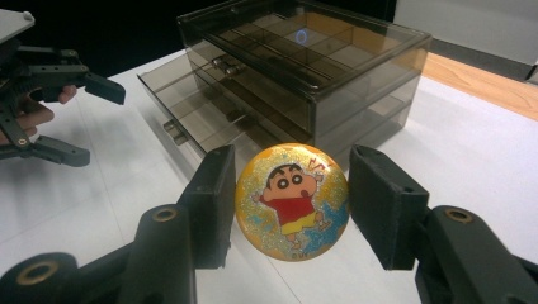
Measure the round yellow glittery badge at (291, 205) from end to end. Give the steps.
Real span ≈ 3.7 cm
Edge pixels: (291, 143), (291, 260)
Apparent span = 260 - 143 = 117 px
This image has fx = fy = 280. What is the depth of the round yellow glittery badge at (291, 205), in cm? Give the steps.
Distance from the camera = focal length * real span / apparent span = 280 * 3.7 / 117 = 8.9 cm
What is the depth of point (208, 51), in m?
0.281
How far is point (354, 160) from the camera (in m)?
0.091
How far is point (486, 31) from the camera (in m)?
1.274
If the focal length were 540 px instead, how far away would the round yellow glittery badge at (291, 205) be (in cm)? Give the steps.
Distance from the camera = focal length * real span / apparent span = 540 * 3.7 / 117 = 17.1 cm
